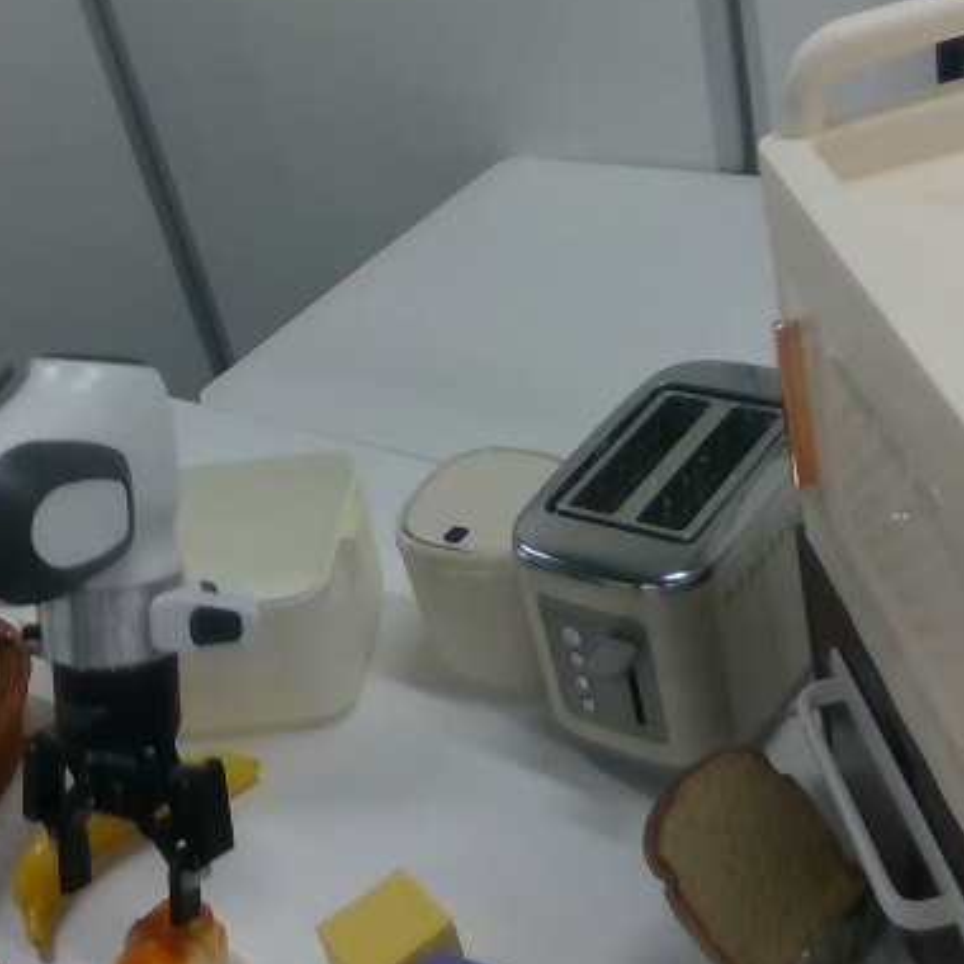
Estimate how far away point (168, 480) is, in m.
0.91
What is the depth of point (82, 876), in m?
1.00
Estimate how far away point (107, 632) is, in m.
0.90
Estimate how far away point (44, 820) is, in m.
0.99
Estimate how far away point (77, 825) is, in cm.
99.0
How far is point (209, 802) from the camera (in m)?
0.93
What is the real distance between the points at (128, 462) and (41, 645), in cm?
12.8
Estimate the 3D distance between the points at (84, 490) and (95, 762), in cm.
21.0
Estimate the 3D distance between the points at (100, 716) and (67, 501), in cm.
15.8
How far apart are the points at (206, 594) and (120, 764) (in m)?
0.12
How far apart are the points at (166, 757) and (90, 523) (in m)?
0.18
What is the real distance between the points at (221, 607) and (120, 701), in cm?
8.1
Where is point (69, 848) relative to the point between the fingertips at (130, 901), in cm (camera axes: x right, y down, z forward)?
-4.1, -3.1, 1.1
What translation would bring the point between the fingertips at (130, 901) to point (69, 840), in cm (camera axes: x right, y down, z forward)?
-4.1, -3.6, 1.1
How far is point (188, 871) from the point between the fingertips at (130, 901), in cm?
6.8
